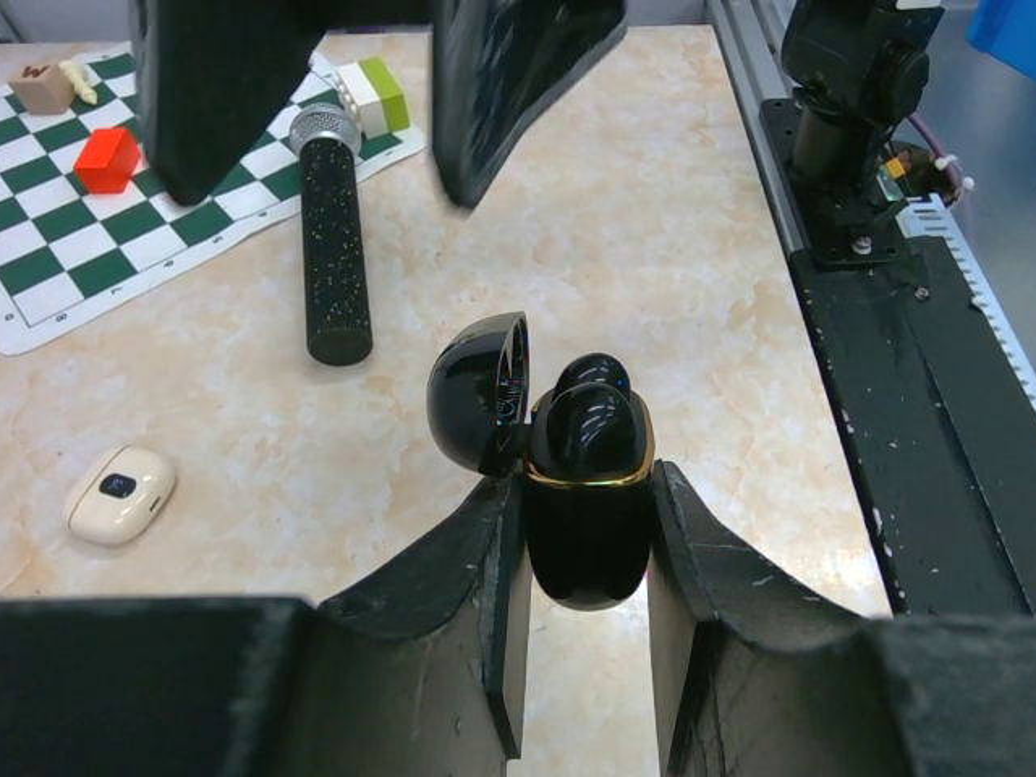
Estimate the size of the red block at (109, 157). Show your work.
Actual span ≈ 5.7 cm
Endpoints: (91, 193), (124, 128)
Apparent span = √((124 - 91)² + (193 - 128)²) = 73 px
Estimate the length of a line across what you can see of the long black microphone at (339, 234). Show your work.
Actual span ≈ 3.7 cm
Endpoints: (303, 236), (360, 233)
Apparent span = √((360 - 303)² + (236 - 233)²) = 57 px
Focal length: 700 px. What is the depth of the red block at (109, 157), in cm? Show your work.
Depth = focal length · actual span / apparent span = 700 · 5.7 / 73 = 54.7 cm
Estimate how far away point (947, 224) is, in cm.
51.5
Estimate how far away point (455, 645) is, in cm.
6.5
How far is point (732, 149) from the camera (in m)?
0.575
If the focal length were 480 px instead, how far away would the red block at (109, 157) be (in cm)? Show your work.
Depth = focal length · actual span / apparent span = 480 · 5.7 / 73 = 37.5 cm
